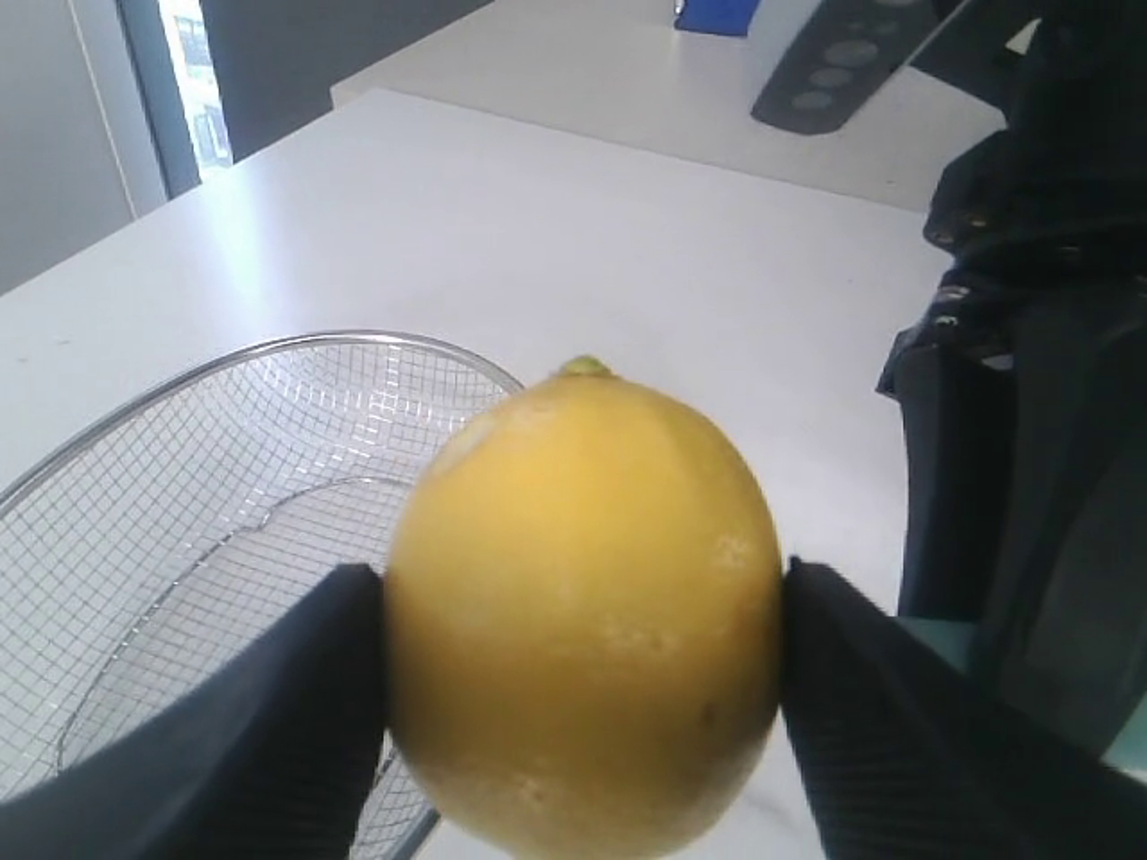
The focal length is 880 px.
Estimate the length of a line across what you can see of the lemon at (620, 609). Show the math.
True span ≈ 4.9 cm
Endpoints: (386, 609), (778, 609)
Apparent span = 778 − 386 = 392 px
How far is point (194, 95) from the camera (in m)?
1.157
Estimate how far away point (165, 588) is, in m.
0.377
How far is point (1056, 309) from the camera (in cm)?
14.2
